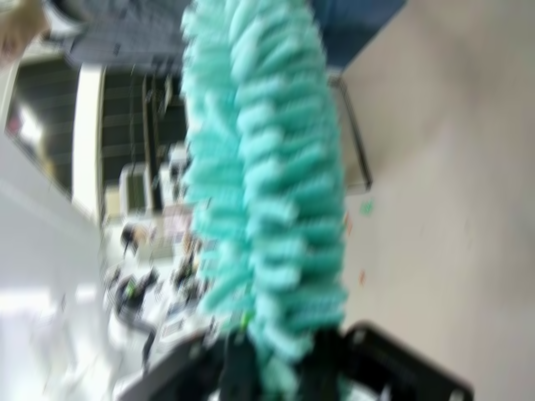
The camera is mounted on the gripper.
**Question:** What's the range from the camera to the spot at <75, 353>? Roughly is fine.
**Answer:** 2.7 metres

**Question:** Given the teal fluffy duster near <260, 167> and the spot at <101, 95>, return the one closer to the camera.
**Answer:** The teal fluffy duster near <260, 167>

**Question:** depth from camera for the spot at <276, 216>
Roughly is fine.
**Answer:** 0.1 metres

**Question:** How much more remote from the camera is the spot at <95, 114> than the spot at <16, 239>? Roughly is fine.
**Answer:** 3.0 metres

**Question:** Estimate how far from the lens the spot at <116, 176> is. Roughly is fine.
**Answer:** 5.2 metres

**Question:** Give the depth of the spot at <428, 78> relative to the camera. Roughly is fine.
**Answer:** 0.3 metres

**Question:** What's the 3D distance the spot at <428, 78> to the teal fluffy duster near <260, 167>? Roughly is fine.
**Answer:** 0.4 metres

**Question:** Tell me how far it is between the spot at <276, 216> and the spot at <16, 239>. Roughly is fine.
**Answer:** 2.9 metres

